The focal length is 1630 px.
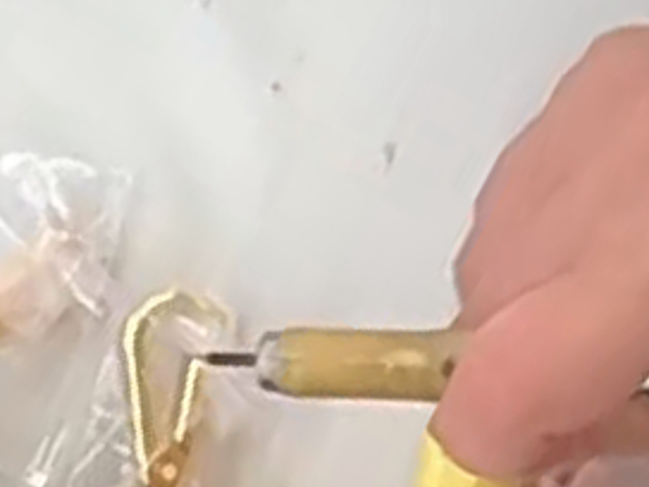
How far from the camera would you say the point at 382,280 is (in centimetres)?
33.5

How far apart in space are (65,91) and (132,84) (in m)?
0.014

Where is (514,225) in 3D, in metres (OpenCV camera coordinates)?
(0.031, -0.003, 0.269)

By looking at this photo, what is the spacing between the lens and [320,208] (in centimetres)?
34.2

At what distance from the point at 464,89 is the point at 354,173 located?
29 mm

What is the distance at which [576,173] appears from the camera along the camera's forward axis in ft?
0.845

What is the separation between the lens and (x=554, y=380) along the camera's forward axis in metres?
0.238

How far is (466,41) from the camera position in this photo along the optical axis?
0.349 metres

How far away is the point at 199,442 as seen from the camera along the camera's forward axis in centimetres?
31.3

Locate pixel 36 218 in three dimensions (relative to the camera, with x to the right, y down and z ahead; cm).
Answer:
(-5.4, -0.4, 32.8)

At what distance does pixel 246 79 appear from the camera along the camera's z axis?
354 millimetres

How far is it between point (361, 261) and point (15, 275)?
0.067 meters

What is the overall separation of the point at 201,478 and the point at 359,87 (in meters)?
0.091

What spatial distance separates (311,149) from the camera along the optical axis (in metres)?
0.347

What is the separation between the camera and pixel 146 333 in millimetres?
313

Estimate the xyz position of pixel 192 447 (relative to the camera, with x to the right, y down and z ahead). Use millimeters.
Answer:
(-25, 39, 314)

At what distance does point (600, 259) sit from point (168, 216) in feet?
0.420
